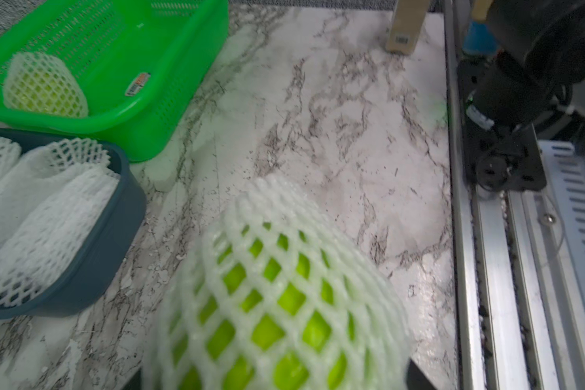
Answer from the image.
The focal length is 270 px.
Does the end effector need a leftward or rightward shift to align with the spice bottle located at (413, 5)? I'm going with right.
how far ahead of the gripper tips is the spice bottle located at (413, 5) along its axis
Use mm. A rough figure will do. It's 353 mm.
